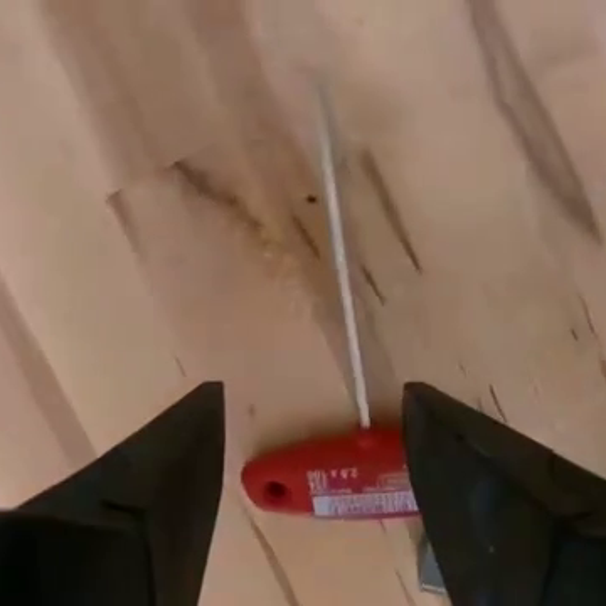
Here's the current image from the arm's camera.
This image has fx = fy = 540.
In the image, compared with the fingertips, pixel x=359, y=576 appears lower.
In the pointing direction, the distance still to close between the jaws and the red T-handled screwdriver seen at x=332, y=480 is 1.3 in.
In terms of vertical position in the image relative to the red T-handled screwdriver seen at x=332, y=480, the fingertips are further up.
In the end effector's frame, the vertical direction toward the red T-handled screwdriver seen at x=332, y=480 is down.
